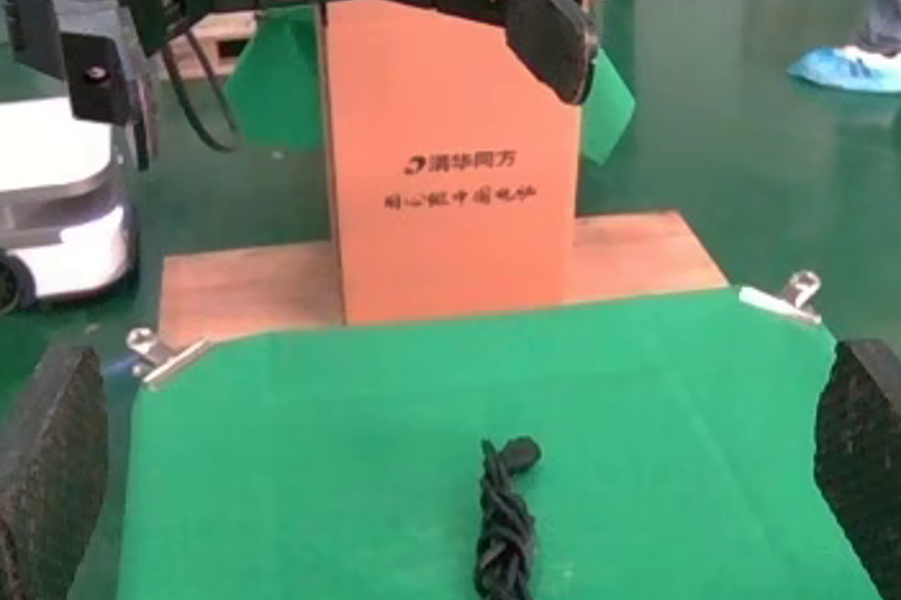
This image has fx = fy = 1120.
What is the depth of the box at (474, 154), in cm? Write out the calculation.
Physical span ≈ 39.9 cm
Edge pixels: (331, 164), (580, 147)
Apparent span = √((580 − 331)² + (164 − 147)²) = 250 px
Depth = focal length × physical span ÷ apparent span = 1120 × 39.9 ÷ 250 = 178.8 cm
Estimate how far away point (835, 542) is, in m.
0.777
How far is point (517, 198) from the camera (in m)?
1.848
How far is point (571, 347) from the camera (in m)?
0.977
